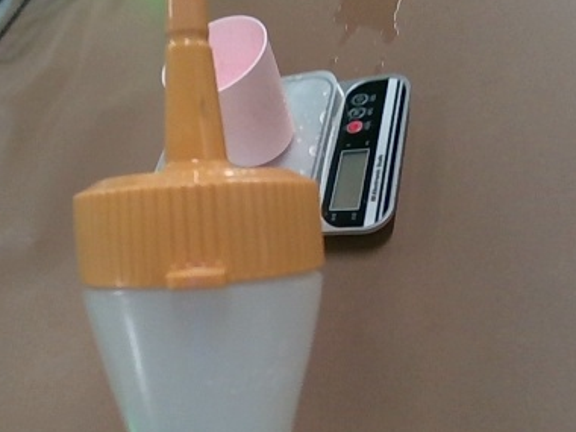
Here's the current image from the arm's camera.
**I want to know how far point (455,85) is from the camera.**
It's about 466 mm away.

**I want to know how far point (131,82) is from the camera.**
It's about 648 mm away.

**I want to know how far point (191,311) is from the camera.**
It's about 102 mm away.

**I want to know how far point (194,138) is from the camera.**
It's about 117 mm away.

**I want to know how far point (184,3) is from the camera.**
It's about 118 mm away.

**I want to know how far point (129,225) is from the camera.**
It's about 102 mm away.

